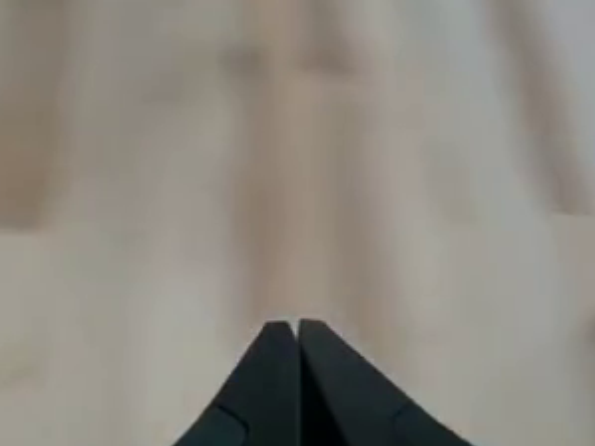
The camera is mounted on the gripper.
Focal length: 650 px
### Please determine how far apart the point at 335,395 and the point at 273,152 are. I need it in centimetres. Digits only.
28.9

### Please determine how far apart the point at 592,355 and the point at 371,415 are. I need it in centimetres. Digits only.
30.1

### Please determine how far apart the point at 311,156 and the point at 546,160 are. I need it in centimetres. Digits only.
14.3

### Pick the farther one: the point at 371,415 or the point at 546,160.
point at 546,160

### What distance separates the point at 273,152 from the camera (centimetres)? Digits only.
35.9

